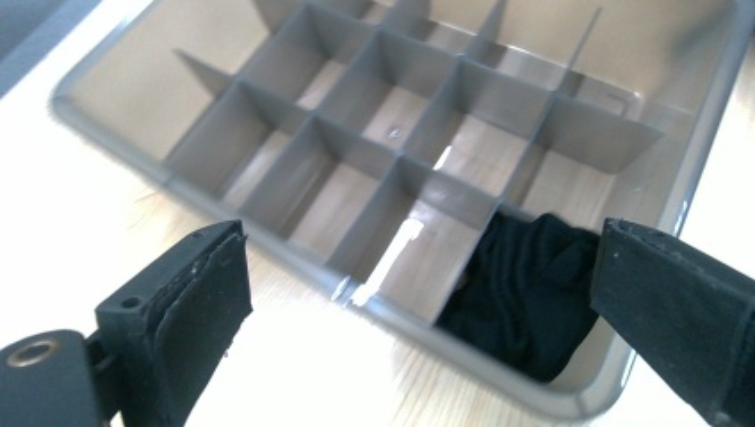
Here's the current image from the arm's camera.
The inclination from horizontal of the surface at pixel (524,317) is 31 deg.
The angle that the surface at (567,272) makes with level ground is 15 deg.
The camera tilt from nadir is 22 deg.
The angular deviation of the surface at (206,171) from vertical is 11 deg.
